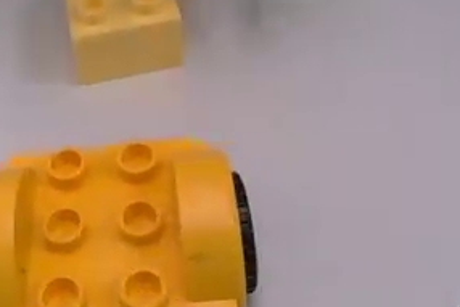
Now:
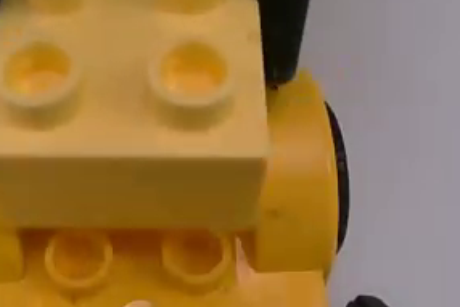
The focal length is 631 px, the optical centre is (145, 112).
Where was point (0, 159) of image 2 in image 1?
moved
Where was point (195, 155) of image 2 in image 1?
moved
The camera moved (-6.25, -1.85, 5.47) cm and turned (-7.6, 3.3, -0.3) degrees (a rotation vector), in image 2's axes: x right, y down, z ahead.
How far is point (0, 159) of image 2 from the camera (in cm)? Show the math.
In image 1: it moved, so can't triangulate
Depth ≈ 6.7 cm
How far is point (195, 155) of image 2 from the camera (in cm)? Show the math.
In image 1: it moved, so can't triangulate
Depth ≈ 6.5 cm
